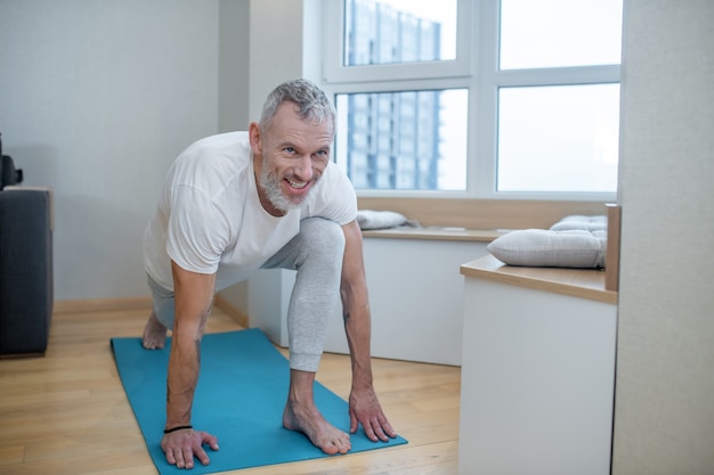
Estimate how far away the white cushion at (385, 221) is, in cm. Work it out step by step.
Endpoints: (356, 220), (407, 220)
True span ≈ 20.2 cm
Span in pixels = 407 − 356 = 51 px
Focal length ≈ 690 px
Distance = focal length × true span / span in pixels = 690 × 20.2 / 51 = 273.3 cm
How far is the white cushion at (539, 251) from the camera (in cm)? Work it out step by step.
Endpoints: (487, 246), (605, 250)
True span ≈ 27.3 cm
Span in pixels = √((605 − 487)² + (250 − 246)²) = 118 px
Distance = focal length × true span / span in pixels = 690 × 27.3 / 118 = 159.6 cm
